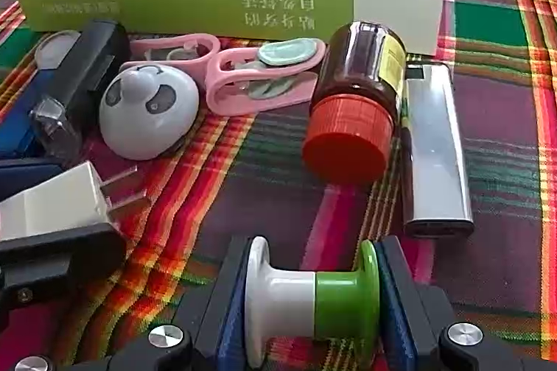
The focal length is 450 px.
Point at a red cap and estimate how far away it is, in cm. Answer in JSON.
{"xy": [347, 141], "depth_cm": 13.7}
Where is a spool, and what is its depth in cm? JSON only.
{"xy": [306, 304], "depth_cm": 10.0}
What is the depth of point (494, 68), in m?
0.191
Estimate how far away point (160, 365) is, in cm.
7.1
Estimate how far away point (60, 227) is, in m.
0.127
